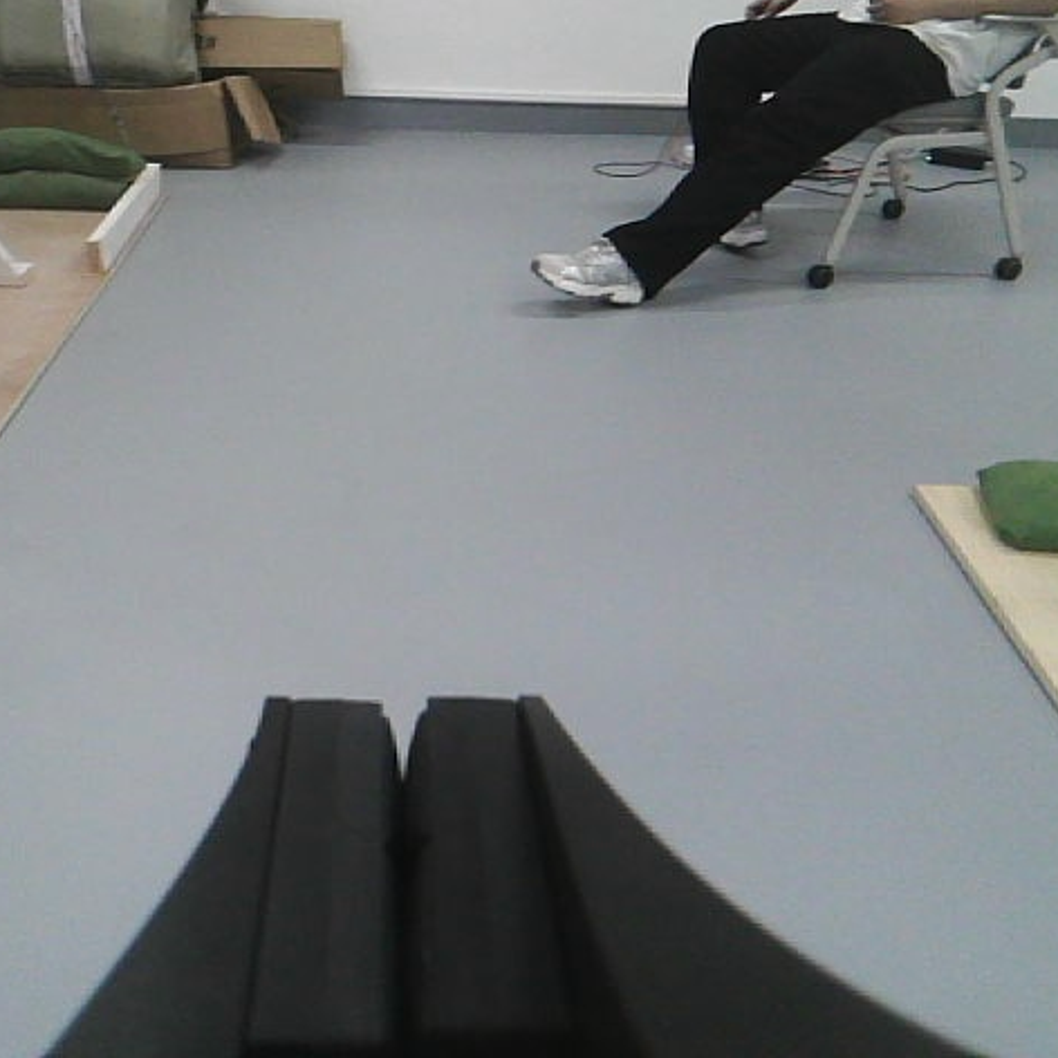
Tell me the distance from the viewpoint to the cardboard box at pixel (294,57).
About 3.550 m.
